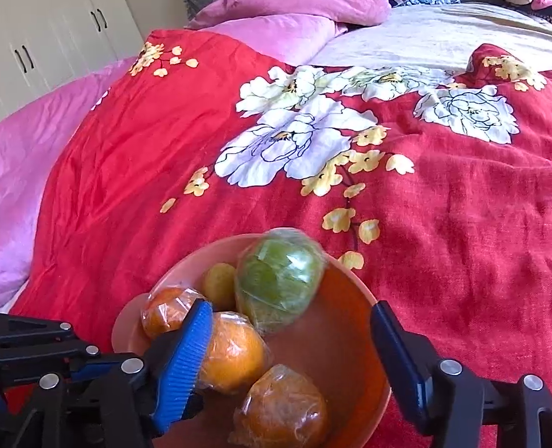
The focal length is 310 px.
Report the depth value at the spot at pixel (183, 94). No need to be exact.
Approx. 36 cm.
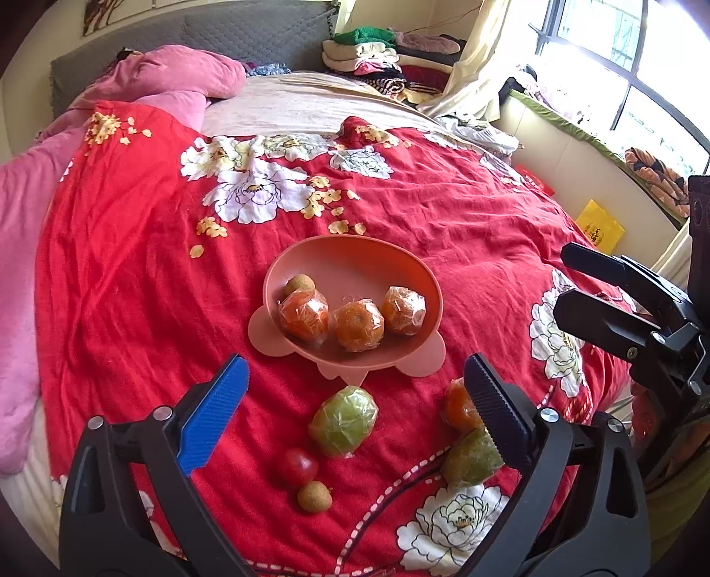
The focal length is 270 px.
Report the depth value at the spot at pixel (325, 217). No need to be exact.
Approx. 31 cm.
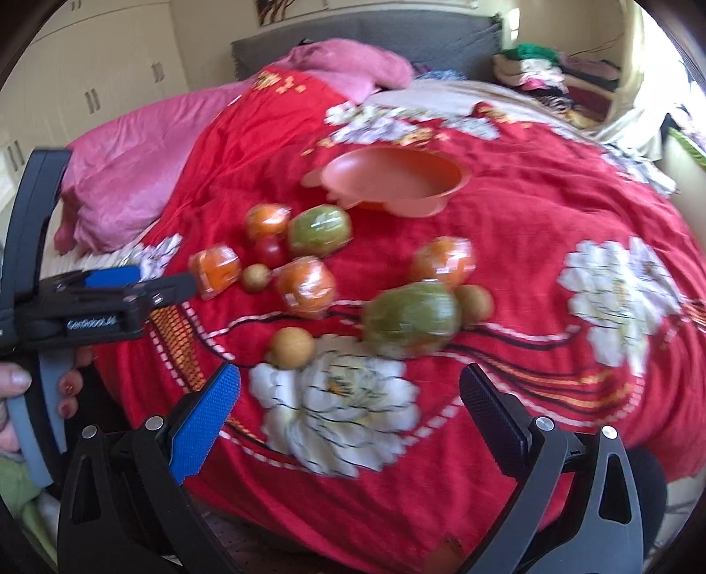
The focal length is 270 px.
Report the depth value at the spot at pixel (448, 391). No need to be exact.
Approx. 13 cm.
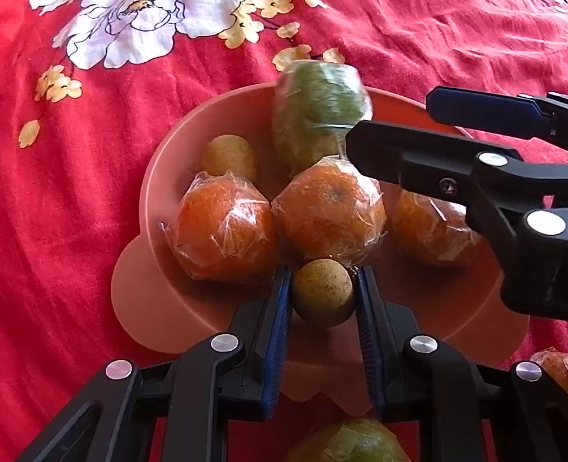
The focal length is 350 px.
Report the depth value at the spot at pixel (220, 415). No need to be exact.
Approx. 7 cm.
